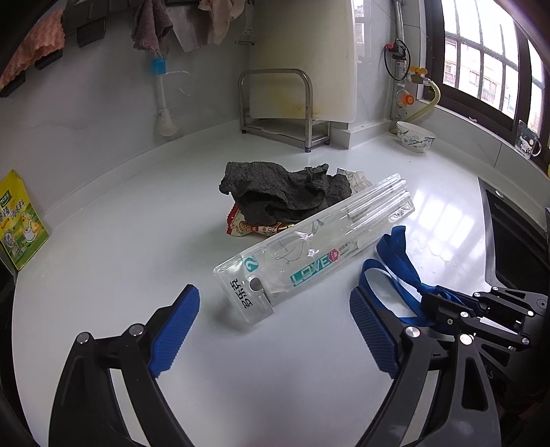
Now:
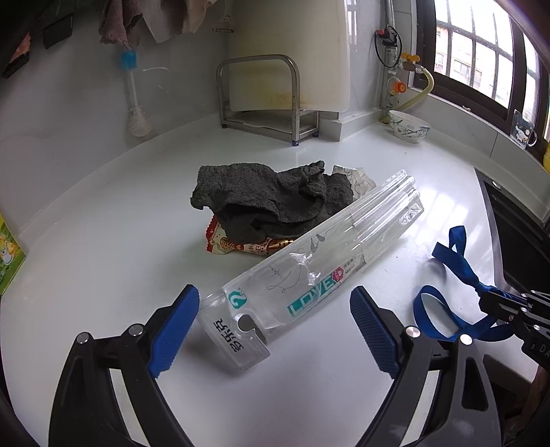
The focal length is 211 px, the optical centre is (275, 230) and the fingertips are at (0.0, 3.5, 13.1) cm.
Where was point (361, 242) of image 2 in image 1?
[353, 229]
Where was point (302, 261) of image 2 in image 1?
[304, 238]
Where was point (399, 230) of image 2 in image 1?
[390, 224]
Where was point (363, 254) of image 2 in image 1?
[357, 241]
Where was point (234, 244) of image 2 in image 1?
[251, 226]
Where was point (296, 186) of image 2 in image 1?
[303, 182]
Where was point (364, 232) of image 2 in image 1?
[356, 221]
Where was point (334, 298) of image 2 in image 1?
[329, 275]
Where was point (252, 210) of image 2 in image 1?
[267, 198]
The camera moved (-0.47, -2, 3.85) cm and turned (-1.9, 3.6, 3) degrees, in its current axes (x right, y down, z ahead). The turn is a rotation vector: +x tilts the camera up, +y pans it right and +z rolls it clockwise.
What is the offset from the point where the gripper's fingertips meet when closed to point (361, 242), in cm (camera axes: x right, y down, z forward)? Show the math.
Same point in image 1: (353, 229)
Lens distortion: small
With the camera's turn undone = (353, 229) rotated by (1.9, -3.6, -3) degrees = (338, 218)
Disparity in y = 218 - 242 = -24 px
Pixels from centre = 218 - 230 = -12 px
Depth = (focal length · move down - pixels from centre · move ahead) / disparity = (211 · (-2) - (-12) · 3.85) / (-24) = (-422 - (-46.2)) / (-24) = -375.8 / (-24) = 15.7 cm
Right of the camera ≈ 6.8 cm
Down from the camera ≈ 0.9 cm
Offset = (right, down, depth) - fingertips = (6.8, 0.9, 15.7) - (0.0, 3.5, 13.1) = (6.8, -2.6, 2.6) cm
Between the fingers? no
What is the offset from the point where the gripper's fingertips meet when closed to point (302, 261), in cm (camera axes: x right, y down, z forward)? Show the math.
Same point in image 1: (304, 238)
Lens distortion: small
With the camera's turn undone = (304, 238) rotated by (1.9, -3.6, -3) degrees = (291, 230)
Disparity in y = 230 - 261 = -31 px
Pixels from centre = 230 - 230 = 0 px
Depth = (focal length · move down - pixels from centre · move ahead) / disparity = (211 · (-2) - 0 · 3.85) / (-31) = (-422 - 0) / (-31) = -422 / (-31) = 13.6 cm
Right of the camera = (x - centre x) · depth / focal length = (302 - 275) · 13.6 / 211 = 1.7 cm
Down from the camera = (y - centre y) · depth / focal length = (261 - 230) · 13.6 / 211 = 2.0 cm
Offset = (right, down, depth) - fingertips = (1.7, 2.0, 13.6) - (0.0, 3.5, 13.1) = (1.7, -1.5, 0.5) cm
Between the fingers? maybe
